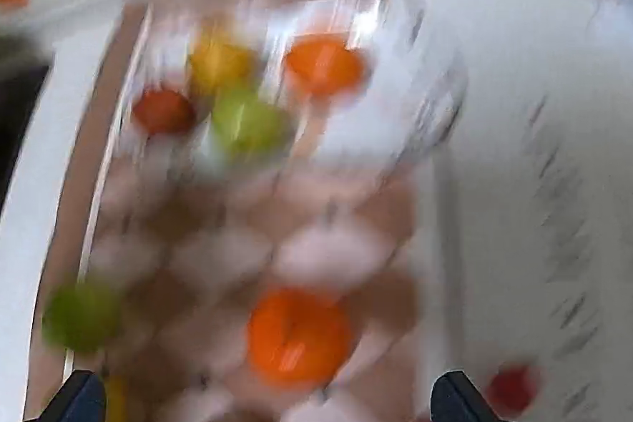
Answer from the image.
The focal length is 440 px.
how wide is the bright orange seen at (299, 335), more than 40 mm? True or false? true
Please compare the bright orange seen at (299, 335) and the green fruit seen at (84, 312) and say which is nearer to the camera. the bright orange
